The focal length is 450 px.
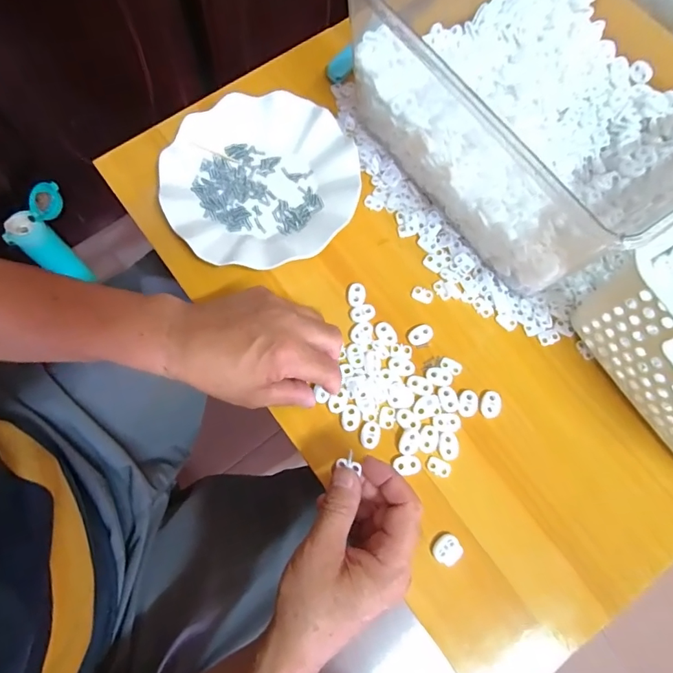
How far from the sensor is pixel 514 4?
0.488 m

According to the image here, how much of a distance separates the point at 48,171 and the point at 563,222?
2.517 feet

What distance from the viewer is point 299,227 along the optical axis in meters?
0.427

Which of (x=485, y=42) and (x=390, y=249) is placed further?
(x=485, y=42)

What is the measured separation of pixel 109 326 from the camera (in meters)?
0.303

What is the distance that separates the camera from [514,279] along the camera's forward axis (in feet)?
1.342

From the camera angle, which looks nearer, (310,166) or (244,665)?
(244,665)

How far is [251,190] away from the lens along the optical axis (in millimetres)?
444

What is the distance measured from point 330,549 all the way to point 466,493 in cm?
14.5

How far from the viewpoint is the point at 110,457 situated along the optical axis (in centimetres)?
42.5

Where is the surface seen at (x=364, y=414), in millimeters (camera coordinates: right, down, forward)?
(22, 68, 377)

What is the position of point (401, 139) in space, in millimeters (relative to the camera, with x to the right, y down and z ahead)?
(56, -176, 431)

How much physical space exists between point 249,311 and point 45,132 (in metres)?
0.616

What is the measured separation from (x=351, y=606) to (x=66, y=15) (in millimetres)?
767

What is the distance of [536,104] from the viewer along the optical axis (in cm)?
46.2

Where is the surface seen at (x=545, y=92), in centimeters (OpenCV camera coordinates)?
(19.8, -23.1, 47.2)

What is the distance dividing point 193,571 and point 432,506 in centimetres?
24.9

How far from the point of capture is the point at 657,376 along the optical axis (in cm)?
34.8

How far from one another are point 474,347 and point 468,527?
0.505 feet

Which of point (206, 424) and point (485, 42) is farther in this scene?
point (206, 424)

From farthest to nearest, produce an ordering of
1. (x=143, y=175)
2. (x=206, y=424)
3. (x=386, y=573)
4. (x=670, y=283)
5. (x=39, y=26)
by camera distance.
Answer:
(x=206, y=424), (x=39, y=26), (x=143, y=175), (x=670, y=283), (x=386, y=573)

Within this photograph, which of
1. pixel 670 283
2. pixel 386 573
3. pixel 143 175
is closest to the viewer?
pixel 386 573

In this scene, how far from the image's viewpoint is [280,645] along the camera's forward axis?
9.90 inches
